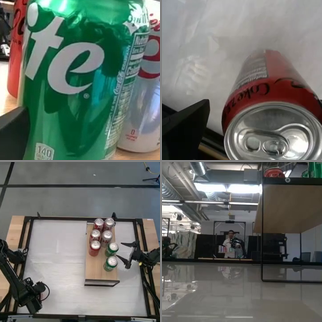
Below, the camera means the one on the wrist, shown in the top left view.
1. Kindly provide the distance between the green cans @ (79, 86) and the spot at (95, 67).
About 0.5 in, straight-line.
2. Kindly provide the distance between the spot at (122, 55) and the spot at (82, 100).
About 1.2 in, straight-line.
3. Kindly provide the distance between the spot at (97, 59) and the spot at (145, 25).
About 1.2 in, straight-line.
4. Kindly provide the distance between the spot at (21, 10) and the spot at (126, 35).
About 5.2 in, straight-line.
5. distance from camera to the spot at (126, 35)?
I'd say 4.2 in.
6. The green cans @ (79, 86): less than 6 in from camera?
yes
